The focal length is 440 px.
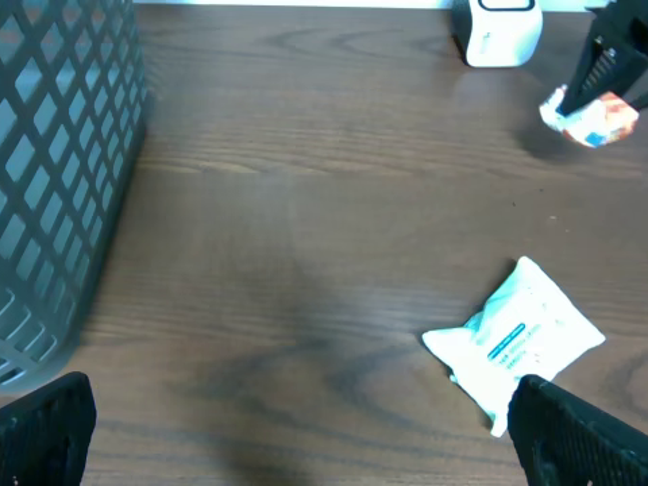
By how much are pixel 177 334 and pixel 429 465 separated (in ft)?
0.687

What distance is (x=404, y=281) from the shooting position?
15.19 inches

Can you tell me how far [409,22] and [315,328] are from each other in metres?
0.495

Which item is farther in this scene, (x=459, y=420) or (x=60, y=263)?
(x=459, y=420)

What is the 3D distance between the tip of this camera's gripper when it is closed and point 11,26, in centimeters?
23.3

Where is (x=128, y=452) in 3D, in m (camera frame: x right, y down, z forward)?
(-0.134, 0.145, 0.292)

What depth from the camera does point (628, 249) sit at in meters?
0.423

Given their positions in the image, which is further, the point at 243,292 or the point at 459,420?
the point at 243,292

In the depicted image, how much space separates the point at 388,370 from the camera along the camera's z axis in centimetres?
34.0

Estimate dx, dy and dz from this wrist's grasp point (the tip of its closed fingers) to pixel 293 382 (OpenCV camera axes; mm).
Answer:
(-17, 71, 234)

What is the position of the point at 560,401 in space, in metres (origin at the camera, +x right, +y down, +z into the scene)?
(0.043, 0.029, 0.081)

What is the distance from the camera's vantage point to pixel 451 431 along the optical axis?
0.318 metres

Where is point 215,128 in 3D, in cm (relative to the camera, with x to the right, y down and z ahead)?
(-12.1, -12.7, 48.1)

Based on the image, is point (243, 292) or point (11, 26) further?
point (243, 292)

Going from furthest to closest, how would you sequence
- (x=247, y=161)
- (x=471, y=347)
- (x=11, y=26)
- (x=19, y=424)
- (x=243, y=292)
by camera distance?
(x=247, y=161) > (x=243, y=292) > (x=471, y=347) > (x=11, y=26) > (x=19, y=424)

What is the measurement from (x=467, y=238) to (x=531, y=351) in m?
0.119

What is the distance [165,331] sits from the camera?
343 mm

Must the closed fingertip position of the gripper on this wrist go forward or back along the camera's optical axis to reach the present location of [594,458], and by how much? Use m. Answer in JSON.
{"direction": "back", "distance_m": 0.024}

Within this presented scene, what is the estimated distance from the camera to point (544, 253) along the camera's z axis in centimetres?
41.3

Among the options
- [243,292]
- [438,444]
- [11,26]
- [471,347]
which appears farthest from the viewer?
[243,292]

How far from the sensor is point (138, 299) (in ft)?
1.171

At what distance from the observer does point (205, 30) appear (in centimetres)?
59.7

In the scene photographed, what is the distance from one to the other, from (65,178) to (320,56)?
0.397 m

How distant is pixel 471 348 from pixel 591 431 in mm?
279

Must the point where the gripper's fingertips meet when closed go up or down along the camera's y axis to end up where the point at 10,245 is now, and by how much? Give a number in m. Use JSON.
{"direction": "up", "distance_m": 0.033}

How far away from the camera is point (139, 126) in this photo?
43.1cm

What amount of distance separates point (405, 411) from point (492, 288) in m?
0.137
